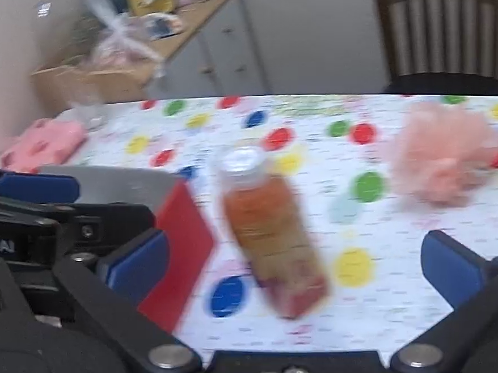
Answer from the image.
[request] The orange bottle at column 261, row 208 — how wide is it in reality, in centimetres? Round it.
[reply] roughly 5cm
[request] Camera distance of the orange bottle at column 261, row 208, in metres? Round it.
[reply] Maybe 0.31m.
